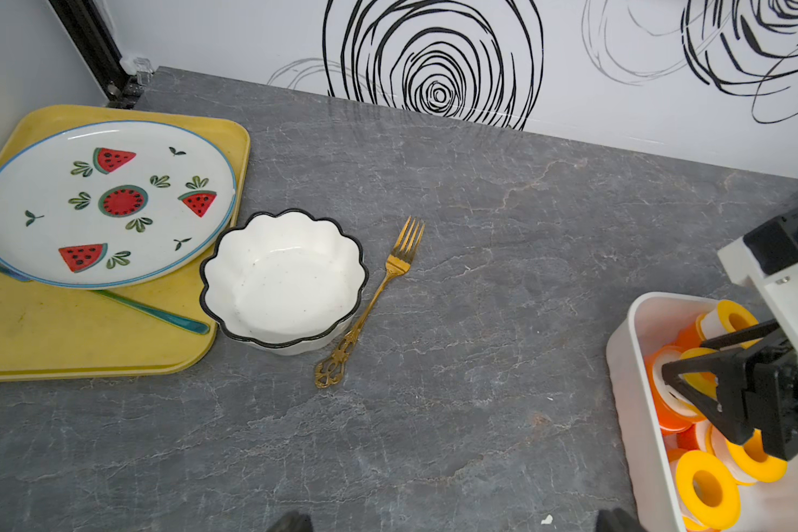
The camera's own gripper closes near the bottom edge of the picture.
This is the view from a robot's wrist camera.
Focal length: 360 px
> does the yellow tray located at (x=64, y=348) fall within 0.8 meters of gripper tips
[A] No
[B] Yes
B
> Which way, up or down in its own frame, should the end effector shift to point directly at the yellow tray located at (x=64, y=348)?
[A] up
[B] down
B
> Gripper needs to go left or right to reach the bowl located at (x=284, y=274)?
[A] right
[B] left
B
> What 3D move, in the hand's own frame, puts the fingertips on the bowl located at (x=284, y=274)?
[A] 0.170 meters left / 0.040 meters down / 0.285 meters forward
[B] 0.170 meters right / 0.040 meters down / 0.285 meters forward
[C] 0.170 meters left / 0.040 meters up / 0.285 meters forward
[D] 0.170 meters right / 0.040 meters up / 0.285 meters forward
A
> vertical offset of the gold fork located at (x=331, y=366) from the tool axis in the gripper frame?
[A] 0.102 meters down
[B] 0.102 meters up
A
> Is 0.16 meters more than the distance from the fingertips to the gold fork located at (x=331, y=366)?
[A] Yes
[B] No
B
